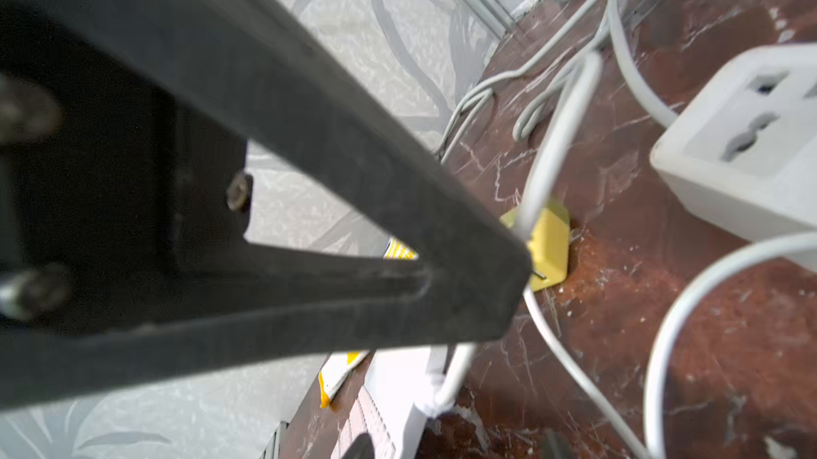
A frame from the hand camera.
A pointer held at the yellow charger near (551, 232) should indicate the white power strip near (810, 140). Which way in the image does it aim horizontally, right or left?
right
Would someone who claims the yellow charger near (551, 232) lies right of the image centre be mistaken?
no
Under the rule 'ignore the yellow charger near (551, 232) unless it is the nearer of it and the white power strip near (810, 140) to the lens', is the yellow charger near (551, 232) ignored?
yes
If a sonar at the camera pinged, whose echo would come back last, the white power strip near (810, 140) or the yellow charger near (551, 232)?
the yellow charger
